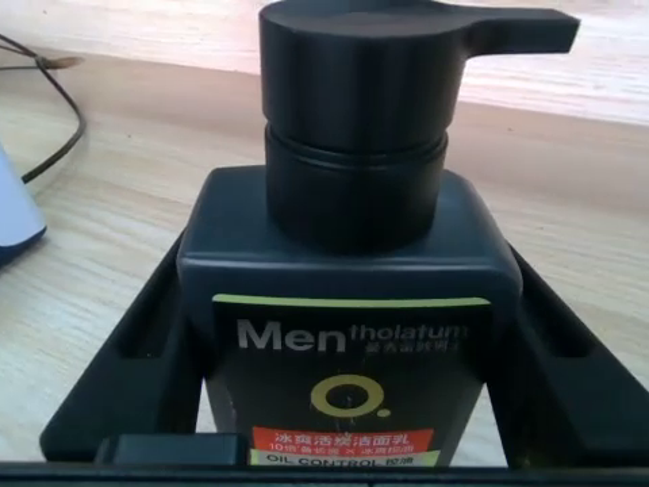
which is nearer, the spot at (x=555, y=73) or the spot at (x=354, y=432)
The spot at (x=354, y=432)
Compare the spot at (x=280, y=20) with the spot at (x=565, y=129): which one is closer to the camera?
The spot at (x=280, y=20)
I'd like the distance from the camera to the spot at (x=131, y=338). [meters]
Approx. 0.085 m
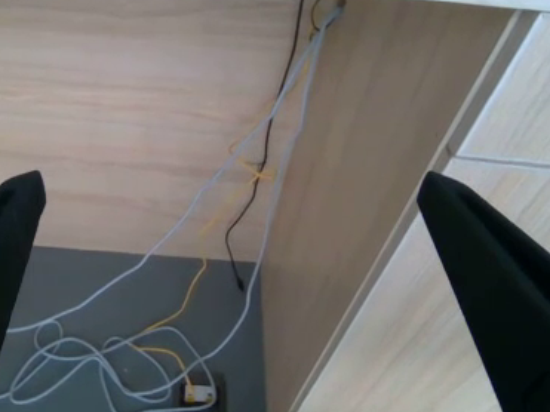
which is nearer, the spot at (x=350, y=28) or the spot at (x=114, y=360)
The spot at (x=350, y=28)
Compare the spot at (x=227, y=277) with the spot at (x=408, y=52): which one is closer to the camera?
The spot at (x=408, y=52)
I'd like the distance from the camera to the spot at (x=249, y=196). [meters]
Approx. 1.008 m
